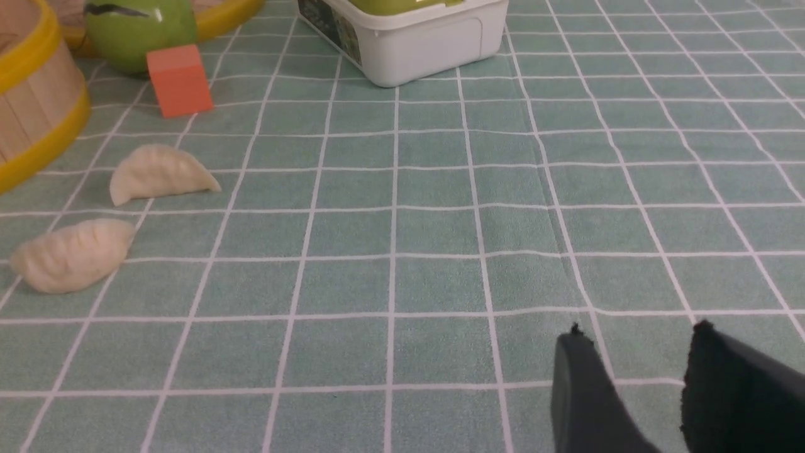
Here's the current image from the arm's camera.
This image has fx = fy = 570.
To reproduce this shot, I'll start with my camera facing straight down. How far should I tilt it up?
48°
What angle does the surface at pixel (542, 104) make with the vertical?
90°
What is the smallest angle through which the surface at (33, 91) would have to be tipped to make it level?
87°
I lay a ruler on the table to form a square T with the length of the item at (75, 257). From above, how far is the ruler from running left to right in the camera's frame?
61°
